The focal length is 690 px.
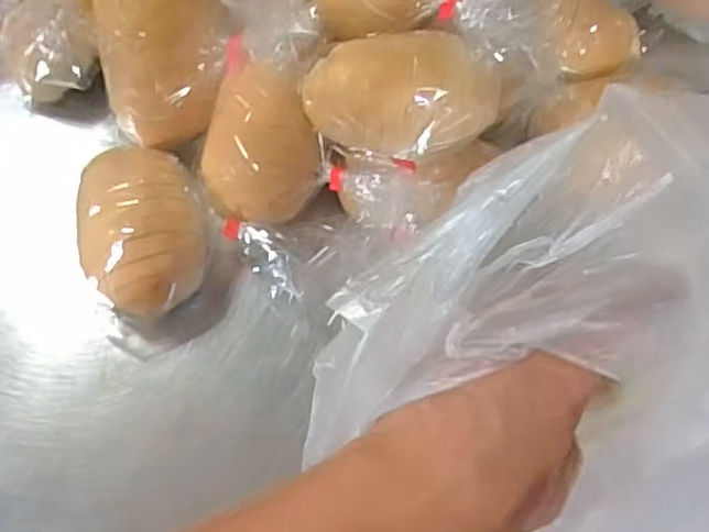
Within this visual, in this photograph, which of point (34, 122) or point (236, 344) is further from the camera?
point (34, 122)

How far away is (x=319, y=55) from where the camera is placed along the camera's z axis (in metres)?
0.457

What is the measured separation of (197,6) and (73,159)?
15.6 cm

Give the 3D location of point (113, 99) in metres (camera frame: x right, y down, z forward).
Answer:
(-0.176, -0.122, 0.505)

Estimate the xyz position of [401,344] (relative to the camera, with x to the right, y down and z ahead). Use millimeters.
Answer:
(19, 32, 283)

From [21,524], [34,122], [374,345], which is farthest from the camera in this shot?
[34,122]

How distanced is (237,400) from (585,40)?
0.380 meters

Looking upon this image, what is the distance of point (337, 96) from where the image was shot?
438 millimetres

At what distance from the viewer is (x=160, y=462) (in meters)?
0.452

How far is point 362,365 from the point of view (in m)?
0.285

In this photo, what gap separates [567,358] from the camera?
10.85 inches

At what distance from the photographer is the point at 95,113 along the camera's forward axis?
1.841ft

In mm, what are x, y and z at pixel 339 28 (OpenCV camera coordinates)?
(-10, -167, 483)

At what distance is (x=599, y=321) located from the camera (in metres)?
0.277

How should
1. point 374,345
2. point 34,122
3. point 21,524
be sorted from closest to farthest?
1. point 374,345
2. point 21,524
3. point 34,122

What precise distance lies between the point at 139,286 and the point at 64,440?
116 mm

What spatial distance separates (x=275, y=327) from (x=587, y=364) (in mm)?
267

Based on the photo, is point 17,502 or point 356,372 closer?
point 356,372

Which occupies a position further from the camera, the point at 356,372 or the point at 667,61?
the point at 667,61

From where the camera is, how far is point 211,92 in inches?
19.75

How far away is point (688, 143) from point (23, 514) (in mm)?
438

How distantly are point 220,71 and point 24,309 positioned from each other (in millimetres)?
219

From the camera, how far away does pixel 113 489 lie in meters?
0.447
